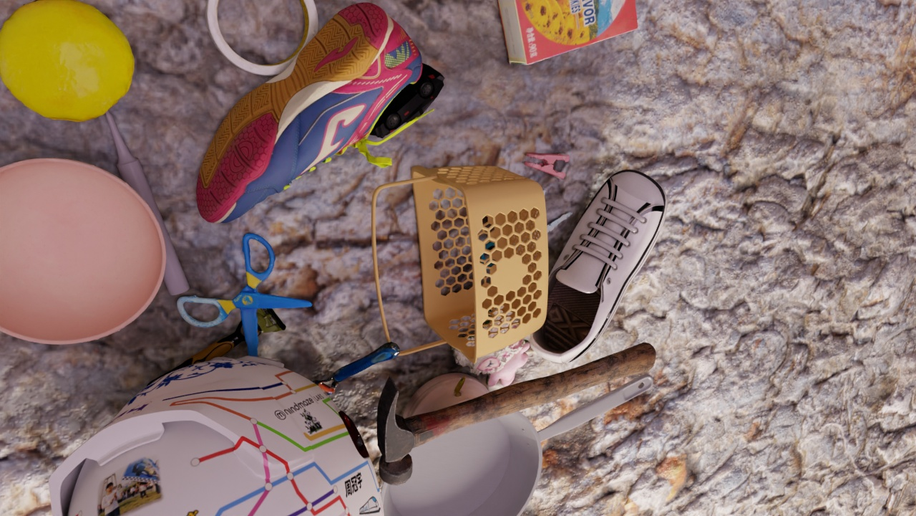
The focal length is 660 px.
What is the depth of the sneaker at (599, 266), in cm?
74.6
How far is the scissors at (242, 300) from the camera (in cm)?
63.6
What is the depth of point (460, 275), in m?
0.60
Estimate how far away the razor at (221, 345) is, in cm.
65.0
